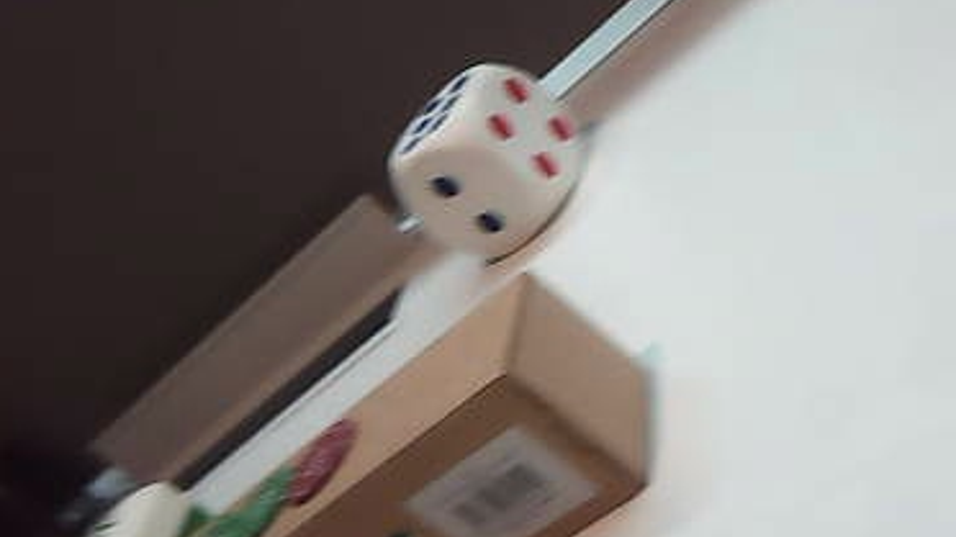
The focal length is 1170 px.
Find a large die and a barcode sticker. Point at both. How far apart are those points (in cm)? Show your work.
Large die: pixel (489, 160), depth ≈ 63.6 cm
Barcode sticker: pixel (512, 486), depth ≈ 41.0 cm
Difference across the image ≈ 14.0 cm
Depth difference = 63.6 - 41.0 = 22.6 cm
Straight-line distance = √(difference across the image² + depth difference²) = √(14.0² + 22.6²) = 26.6 cm
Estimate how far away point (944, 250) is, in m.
0.368
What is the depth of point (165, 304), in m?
0.923
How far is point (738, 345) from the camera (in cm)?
42.2
